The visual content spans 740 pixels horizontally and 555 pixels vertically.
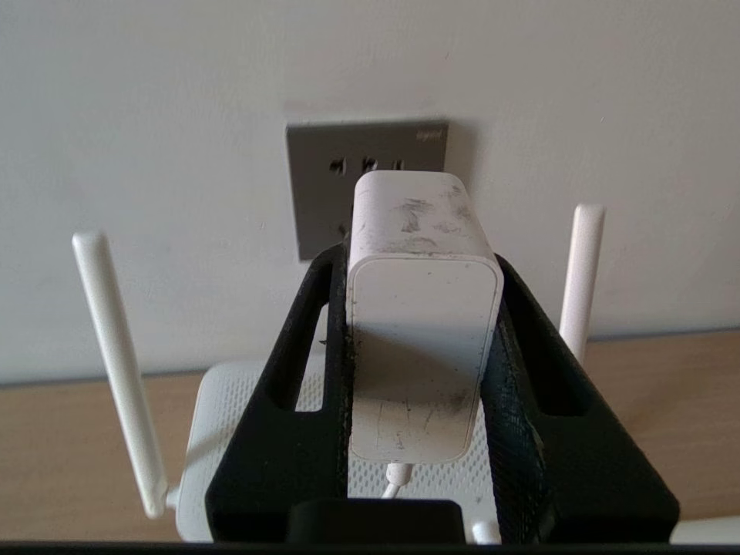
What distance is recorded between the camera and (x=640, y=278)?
0.38 meters

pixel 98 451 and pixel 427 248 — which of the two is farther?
pixel 98 451

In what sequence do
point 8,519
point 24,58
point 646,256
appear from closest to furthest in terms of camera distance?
point 24,58 < point 8,519 < point 646,256

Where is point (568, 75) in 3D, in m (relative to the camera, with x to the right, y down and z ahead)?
(0.111, -0.113, 0.280)

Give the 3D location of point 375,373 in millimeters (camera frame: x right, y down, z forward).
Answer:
(1, 20, 104)

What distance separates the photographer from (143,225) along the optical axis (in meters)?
0.29

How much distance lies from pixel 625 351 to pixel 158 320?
1.164 ft

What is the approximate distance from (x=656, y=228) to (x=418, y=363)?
319 mm

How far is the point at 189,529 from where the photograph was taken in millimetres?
268

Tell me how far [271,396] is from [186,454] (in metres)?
0.24

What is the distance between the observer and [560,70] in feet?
0.91

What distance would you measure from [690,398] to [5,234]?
1.525ft

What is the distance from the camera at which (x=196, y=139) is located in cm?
26.8

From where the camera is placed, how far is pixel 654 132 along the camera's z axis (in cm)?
30.9

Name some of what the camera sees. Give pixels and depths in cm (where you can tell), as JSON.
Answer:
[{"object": "dark grey wall socket", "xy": [324, 178]}, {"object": "adapter", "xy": [422, 308], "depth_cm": 9.5}]

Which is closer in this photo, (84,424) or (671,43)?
(671,43)

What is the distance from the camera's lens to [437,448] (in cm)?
11.6

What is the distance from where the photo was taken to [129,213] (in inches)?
11.28
